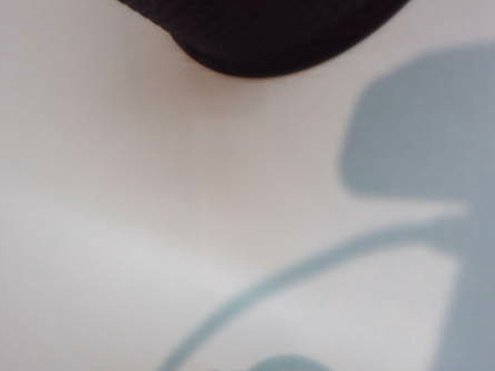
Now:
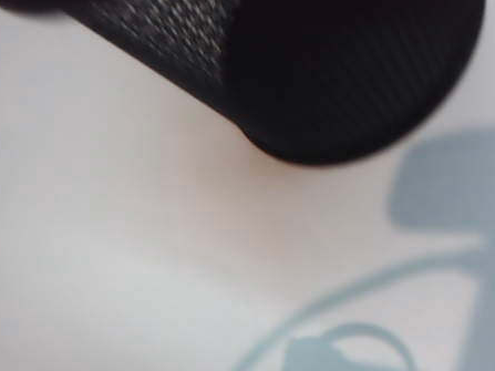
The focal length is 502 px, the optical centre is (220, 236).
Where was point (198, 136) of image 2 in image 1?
[134, 62]
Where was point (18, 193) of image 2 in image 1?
out of view
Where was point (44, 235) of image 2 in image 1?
out of view
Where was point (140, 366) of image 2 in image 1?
[79, 345]
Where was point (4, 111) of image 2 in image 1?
out of view
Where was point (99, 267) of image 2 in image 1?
[32, 230]
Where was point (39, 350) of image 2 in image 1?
out of view
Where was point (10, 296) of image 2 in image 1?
out of view
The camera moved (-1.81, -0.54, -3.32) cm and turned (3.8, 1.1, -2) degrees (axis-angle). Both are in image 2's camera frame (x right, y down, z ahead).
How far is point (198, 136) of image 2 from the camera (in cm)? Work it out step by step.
Same point in image 1: (134, 62)
Lens distortion: small
Corrected for the turn = (134, 62) rotated by (-3.8, -1.1, 2) degrees = (131, 95)
Shift in x = 131 - 198 = -67 px
Pixels from centre = 131 - 220 = -89 px
Depth = (focal length * move right - pixels from centre * move ahead) / shift = (502 * (-1.81) - (-89) * (-3.32)) / (-67) = (-908.62 - 295.48) / (-67) = -1204.1 / (-67) = 18.0 cm
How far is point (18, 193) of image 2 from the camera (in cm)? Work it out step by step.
Same point in image 1: out of view, so can't triangulate
Estimated depth ≈ 24.0 cm
